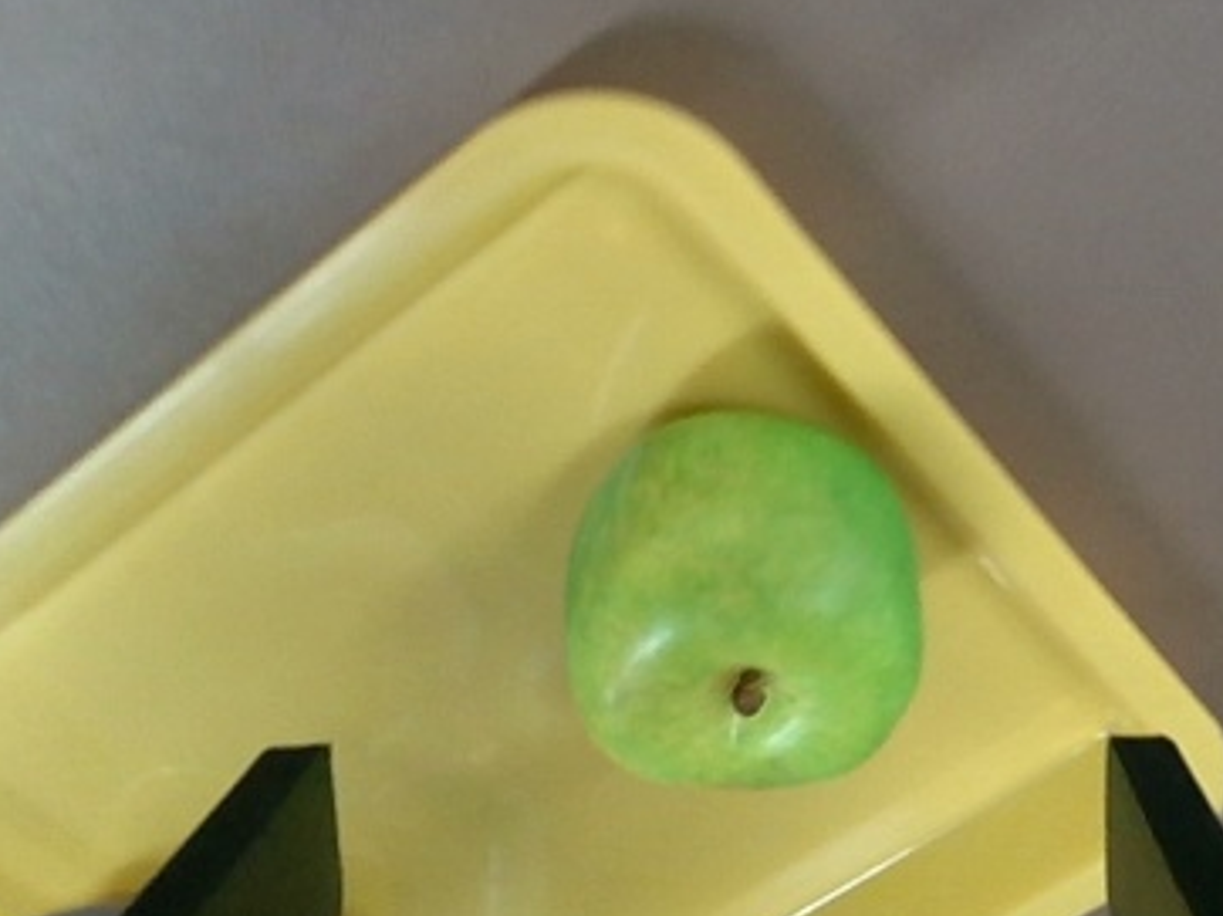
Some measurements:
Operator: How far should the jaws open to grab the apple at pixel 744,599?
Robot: 7.6 cm.
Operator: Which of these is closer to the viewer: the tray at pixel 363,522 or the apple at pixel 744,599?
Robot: The apple.
